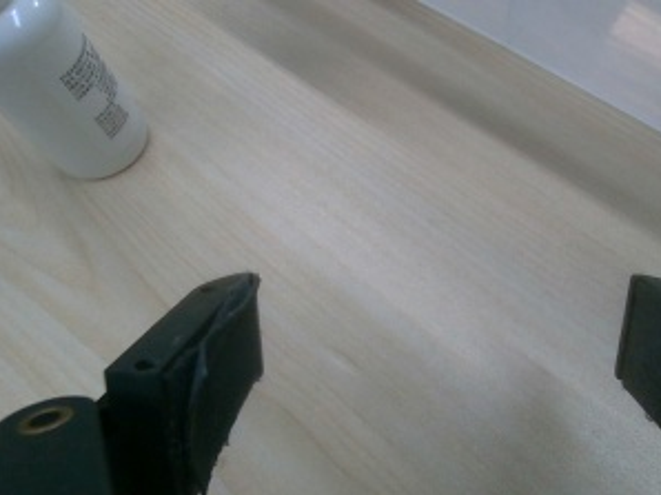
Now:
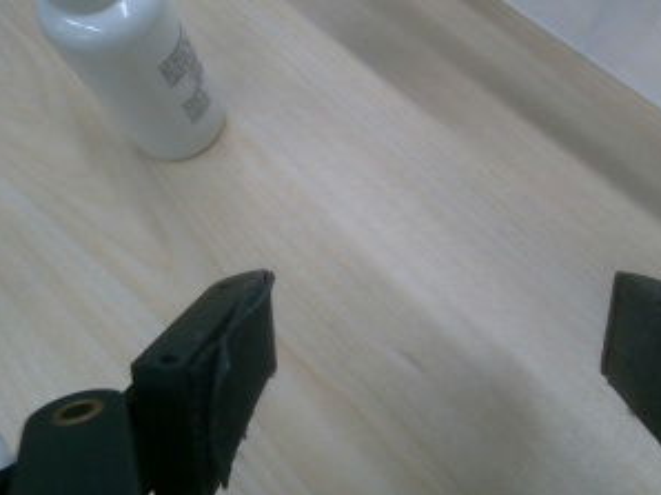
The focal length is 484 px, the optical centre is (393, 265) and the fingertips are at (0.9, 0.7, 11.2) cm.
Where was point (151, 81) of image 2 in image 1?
[55, 93]
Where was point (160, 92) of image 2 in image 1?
[67, 105]
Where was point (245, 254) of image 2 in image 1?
[171, 266]
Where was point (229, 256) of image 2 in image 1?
[155, 269]
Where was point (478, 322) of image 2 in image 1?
[413, 314]
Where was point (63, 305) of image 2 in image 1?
out of view
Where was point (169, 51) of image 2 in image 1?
[71, 62]
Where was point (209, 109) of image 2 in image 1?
[128, 124]
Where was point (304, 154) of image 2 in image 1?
[230, 162]
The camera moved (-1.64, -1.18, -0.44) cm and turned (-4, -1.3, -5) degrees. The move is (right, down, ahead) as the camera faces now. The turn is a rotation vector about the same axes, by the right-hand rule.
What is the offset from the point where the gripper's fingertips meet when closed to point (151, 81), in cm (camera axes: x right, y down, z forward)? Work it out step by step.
In image 1: (55, 93)
Lens distortion: small
Without the rotation = (55, 93) rotated by (4, 1.3, 5) degrees = (79, 28)
Disparity in x = 79 - 151 = -72 px
Pixels from centre = 79 - 393 = -314 px
Depth = (focal length * move right - pixels from centre * move ahead) / disparity = (484 * (-1.64) - (-314) * (-0.44)) / (-72) = (-793.76 - 138.16) / (-72) = -931.92 / (-72) = 12.9 cm
Right of the camera = (x - centre x) * depth / focal length = (151 - 393) * 12.9 / 484 = -6.5 cm
Down from the camera = (y - centre y) * depth / focal length = (81 - 265) * 12.9 / 484 = -4.9 cm
From the fingertips = (right, down, depth) - fingertips = (-6.5, -4.9, 12.9) - (0.9, 0.7, 11.2) = (-7.4, -5.6, 1.7) cm
If I closed now, would that point be between the fingertips? no
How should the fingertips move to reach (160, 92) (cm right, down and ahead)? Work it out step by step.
In image 1: (67, 105)
Lens distortion: small
Without the rotation = (67, 105) rotated by (4, 1.3, 5) degrees = (91, 41)
Disparity in x = 91 - 160 = -69 px
Pixels from centre = 91 - 393 = -302 px
Depth = (focal length * move right - pixels from centre * move ahead) / disparity = (484 * (-1.64) - (-302) * (-0.44)) / (-69) = (-793.76 - 132.88) / (-69) = -926.64 / (-69) = 13.4 cm
Right of the camera = (x - centre x) * depth / focal length = (160 - 393) * 13.4 / 484 = -6.5 cm
Down from the camera = (y - centre y) * depth / focal length = (92 - 265) * 13.4 / 484 = -4.8 cm
From the fingertips = (right, down, depth) - fingertips = (-6.5, -4.8, 13.4) - (0.9, 0.7, 11.2) = (-7.4, -5.5, 2.2) cm
If I closed now, would that point be between the fingertips? no
